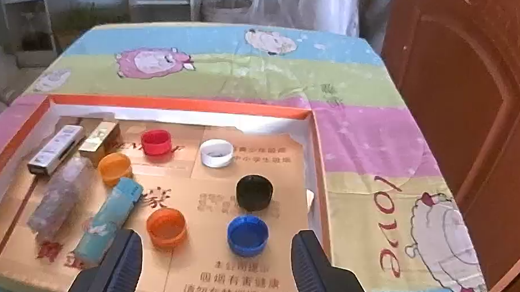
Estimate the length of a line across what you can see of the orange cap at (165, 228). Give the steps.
True size: about 3.1 cm
Opposite edges: (146, 228), (186, 228)
Size in pixels = 186 - 146 = 40 px
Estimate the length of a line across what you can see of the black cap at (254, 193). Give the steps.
True size: about 2.9 cm
Opposite edges: (236, 193), (272, 193)
Size in pixels = 272 - 236 = 36 px
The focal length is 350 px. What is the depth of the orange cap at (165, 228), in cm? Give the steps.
Depth = focal length * true size / size in pixels = 350 * 3.1 / 40 = 27.1 cm
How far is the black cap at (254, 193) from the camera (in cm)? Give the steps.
Depth = focal length * true size / size in pixels = 350 * 2.9 / 36 = 28.2 cm
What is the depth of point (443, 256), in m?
0.248
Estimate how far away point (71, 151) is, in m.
0.343
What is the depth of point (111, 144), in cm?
34.8
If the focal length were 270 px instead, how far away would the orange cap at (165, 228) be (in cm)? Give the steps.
Depth = focal length * true size / size in pixels = 270 * 3.1 / 40 = 20.9 cm
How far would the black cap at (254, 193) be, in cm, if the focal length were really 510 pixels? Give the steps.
Depth = focal length * true size / size in pixels = 510 * 2.9 / 36 = 41.1 cm
